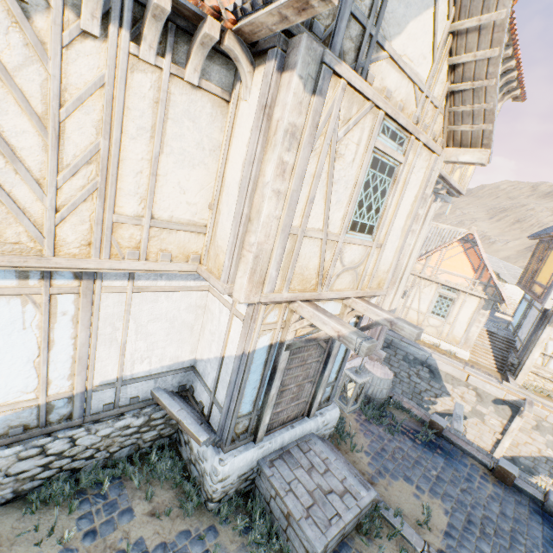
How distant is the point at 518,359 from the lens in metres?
13.3

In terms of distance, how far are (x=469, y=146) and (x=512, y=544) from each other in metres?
8.05

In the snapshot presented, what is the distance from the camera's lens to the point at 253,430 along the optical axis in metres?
5.19

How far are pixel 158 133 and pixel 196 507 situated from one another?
594cm

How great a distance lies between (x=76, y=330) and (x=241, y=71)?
422 cm

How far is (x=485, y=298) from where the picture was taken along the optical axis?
45.0 ft

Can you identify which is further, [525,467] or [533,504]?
[525,467]

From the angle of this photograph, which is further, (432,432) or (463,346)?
(463,346)

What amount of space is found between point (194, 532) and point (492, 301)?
15.3 m

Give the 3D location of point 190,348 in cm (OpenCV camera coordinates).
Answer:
(-172, 145, 554)

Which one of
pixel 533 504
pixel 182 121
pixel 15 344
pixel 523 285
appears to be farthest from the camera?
pixel 523 285

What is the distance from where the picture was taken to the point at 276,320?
14.6 feet

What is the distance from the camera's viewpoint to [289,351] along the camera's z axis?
186 inches

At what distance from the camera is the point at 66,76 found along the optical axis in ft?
8.84

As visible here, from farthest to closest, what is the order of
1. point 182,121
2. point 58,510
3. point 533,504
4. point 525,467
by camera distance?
point 525,467
point 533,504
point 58,510
point 182,121

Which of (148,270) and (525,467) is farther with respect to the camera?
(525,467)

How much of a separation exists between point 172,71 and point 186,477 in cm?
654

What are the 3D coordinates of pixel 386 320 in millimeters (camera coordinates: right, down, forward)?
(1897, 766, 4762)

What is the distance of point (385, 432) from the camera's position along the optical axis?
778 centimetres

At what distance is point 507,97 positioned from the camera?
7848mm

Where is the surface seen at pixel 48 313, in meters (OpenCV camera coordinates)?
(-3.13, 0.50, 3.80)

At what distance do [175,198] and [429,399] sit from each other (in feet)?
50.2

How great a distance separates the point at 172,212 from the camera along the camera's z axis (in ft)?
12.4
